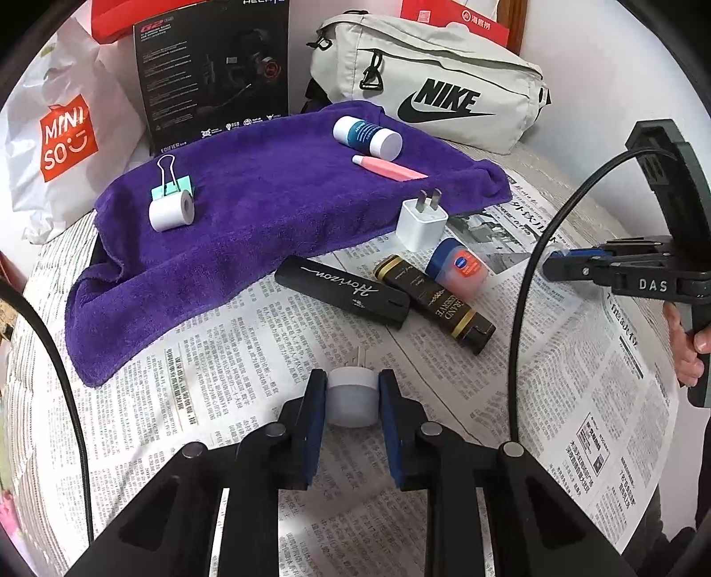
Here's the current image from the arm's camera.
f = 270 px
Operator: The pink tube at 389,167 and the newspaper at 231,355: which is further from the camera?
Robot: The pink tube.
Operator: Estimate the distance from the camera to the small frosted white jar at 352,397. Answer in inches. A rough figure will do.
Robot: 4 in.
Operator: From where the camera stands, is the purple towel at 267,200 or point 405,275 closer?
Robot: Point 405,275.
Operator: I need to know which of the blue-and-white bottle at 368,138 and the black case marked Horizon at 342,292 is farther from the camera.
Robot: The blue-and-white bottle.
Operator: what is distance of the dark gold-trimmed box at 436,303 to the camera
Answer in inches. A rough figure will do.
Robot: 6 in.
